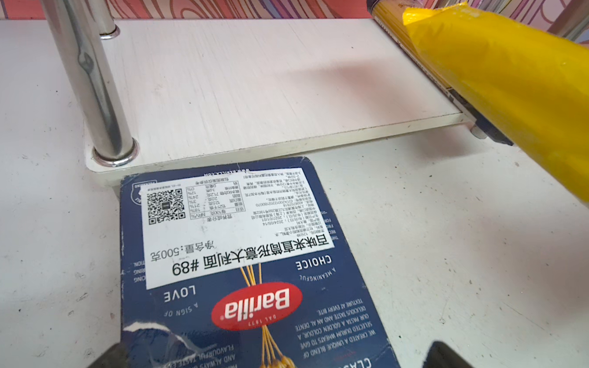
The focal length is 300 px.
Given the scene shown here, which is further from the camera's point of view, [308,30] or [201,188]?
[308,30]

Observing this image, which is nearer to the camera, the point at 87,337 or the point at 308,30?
the point at 87,337

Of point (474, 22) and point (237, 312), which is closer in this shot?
point (237, 312)

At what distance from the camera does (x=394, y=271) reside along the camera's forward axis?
27.3cm

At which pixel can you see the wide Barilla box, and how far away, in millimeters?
(238, 301), 158 millimeters

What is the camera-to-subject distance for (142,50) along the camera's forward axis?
0.29m

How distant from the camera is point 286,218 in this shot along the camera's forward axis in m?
0.20

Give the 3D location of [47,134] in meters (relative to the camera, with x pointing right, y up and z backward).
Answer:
(-0.246, 0.046, -0.279)

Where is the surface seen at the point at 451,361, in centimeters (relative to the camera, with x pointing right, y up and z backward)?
(4.3, -4.6, -8.4)

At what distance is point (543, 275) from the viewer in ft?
1.02

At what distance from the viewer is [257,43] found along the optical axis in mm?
344

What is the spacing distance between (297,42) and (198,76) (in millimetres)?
141

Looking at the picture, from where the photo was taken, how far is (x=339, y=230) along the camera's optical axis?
0.20 m

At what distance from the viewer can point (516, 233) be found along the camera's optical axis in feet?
1.10

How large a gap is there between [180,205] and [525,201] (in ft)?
1.30

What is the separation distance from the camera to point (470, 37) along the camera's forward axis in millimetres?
215

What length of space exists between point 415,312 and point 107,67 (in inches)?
11.02

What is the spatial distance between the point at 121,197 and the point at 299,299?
0.12 metres
